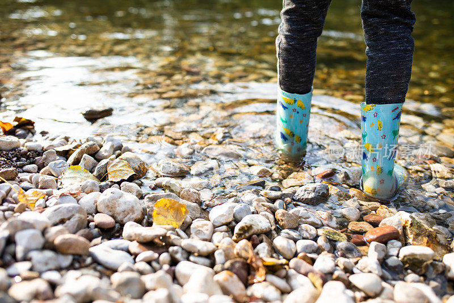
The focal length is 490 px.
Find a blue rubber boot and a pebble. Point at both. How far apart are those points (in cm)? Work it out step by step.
Blue rubber boot: at (381, 150), depth ≈ 113.3 cm
Pebble: at (120, 206), depth ≈ 102.4 cm
Gap in the image plane ≈ 58.8 cm
Depth gap = 113.3 - 102.4 = 10.9 cm
Distance = √(gap in the image plane² + depth gap²) = √(58.8² + 10.9²) = 59.8 cm
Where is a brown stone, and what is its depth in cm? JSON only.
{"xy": [71, 244], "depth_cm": 86.9}
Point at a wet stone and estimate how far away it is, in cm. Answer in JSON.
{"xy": [382, 234], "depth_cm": 102.2}
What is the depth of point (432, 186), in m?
1.253
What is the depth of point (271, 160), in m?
1.356
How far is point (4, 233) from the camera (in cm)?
84.4
